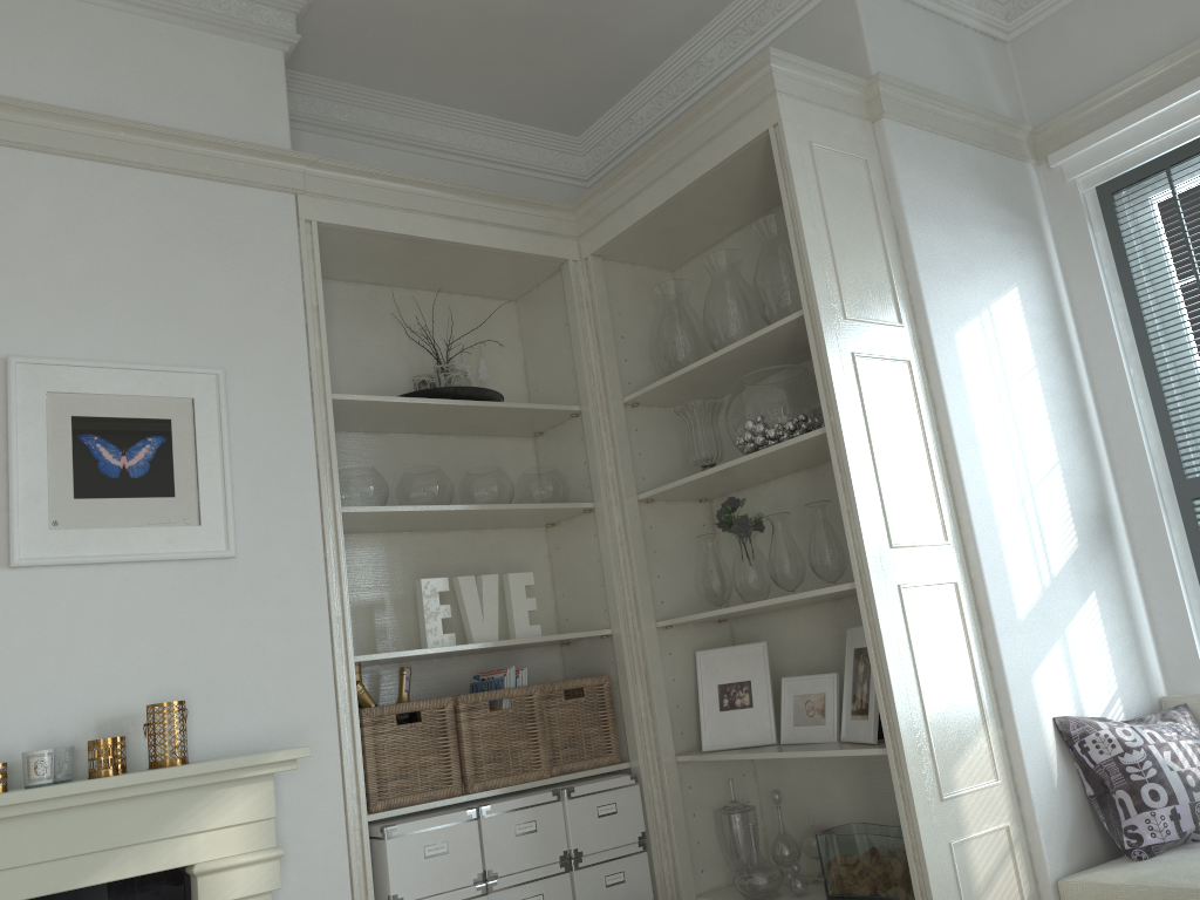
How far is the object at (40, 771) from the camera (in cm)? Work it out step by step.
Endpoints: (38, 750), (38, 786)
Real size ≈ 7.4 cm
Size in pixels = 786 - 750 = 36 px
Focal length ≈ 1040 px
Distance from the camera = focal length * real size / size in pixels = 1040 * 7.4 / 36 = 213.8 cm
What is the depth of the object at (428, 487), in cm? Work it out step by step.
Endpoints: (395, 488), (454, 488)
Real size ≈ 17.8 cm
Size in pixels = 454 - 395 = 59 px
Distance from the camera = focal length * real size / size in pixels = 1040 * 17.8 / 59 = 313.8 cm
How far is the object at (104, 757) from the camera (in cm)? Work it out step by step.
Endpoints: (106, 737), (106, 777)
Real size ≈ 8.4 cm
Size in pixels = 777 - 737 = 40 px
Distance from the camera = focal length * real size / size in pixels = 1040 * 8.4 / 40 = 218.4 cm
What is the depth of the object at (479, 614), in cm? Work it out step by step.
Endpoints: (418, 614), (536, 603)
Real size ≈ 35.9 cm
Size in pixels = sqrt((536 - 418)^2 + (614 - 603)^2) = 119 px
Distance from the camera = focal length * real size / size in pixels = 1040 * 35.9 / 119 = 313.7 cm
